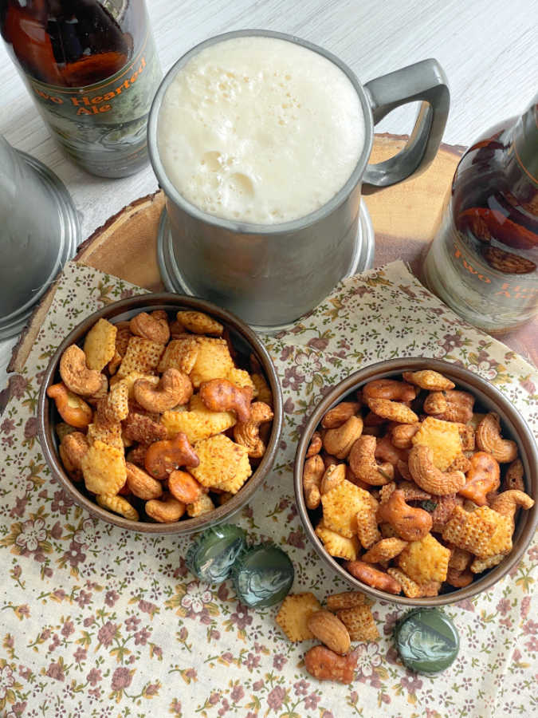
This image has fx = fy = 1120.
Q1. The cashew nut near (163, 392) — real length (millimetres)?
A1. around 24 mm

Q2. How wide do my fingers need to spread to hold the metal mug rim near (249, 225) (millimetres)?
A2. around 85 mm

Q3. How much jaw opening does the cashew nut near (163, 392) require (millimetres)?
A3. around 16 mm

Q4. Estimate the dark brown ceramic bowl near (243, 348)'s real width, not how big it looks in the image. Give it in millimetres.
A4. around 105 mm

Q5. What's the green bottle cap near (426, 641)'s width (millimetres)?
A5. around 30 mm

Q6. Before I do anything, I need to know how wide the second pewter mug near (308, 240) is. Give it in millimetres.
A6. around 134 mm

